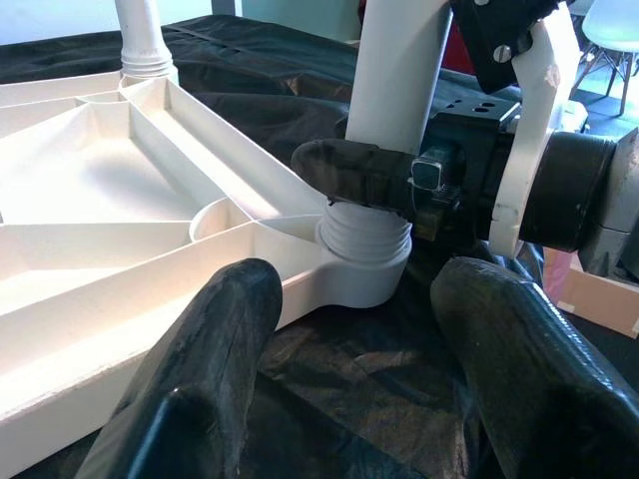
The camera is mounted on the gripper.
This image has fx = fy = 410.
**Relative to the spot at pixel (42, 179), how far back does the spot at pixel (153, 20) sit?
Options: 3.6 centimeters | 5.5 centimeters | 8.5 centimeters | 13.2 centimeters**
8.5 centimeters

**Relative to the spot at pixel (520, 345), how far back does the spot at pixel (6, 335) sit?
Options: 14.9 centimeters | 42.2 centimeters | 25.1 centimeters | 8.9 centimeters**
8.9 centimeters

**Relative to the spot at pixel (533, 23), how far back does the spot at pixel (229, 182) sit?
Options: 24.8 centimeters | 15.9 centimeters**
15.9 centimeters

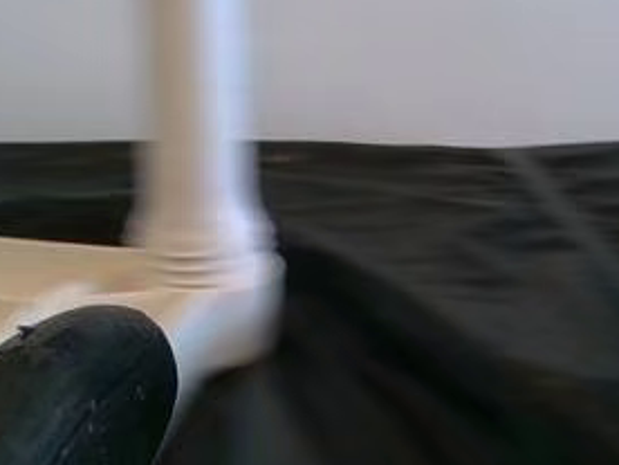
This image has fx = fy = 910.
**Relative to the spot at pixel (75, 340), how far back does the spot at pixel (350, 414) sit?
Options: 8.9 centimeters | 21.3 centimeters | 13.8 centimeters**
21.3 centimeters

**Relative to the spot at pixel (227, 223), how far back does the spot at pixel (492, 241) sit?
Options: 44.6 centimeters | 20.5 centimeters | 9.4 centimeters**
9.4 centimeters

